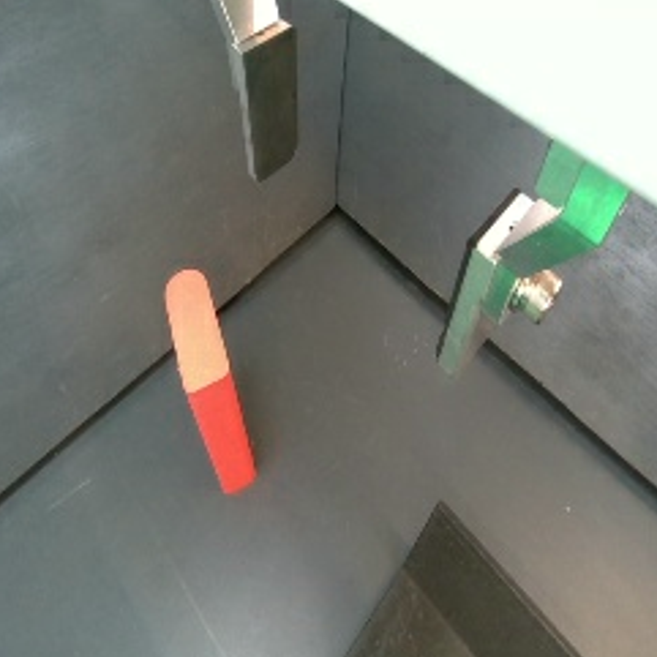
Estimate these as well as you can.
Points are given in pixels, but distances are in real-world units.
### What distance separates point <306, 418> from point <124, 372>? Reply in plain English.
Around 13.9 centimeters, point to point.

### If you measured from the camera, would point <650, 516> or point <309, 74> be closer? Reply in plain English.
Point <650, 516> is nearer.

### what depth is point <66, 34> at
Reply in plain English.
About 29.1 centimeters from the camera.

### Estimate how far from the lens point <306, 418> is. Reply in plain English.
Maybe 31.7 centimeters.

### Tell me the distance from the camera to point <407, 467>. Reply in plain English.
Its depth is about 29.9 centimeters.

### Looking at this photo, what's the depth of point <77, 560>? Reply in plain English.
The depth is 26.9 centimeters.

### Report the depth value at point <124, 372>. Reply in plain English.
31.6 centimeters, roughly.

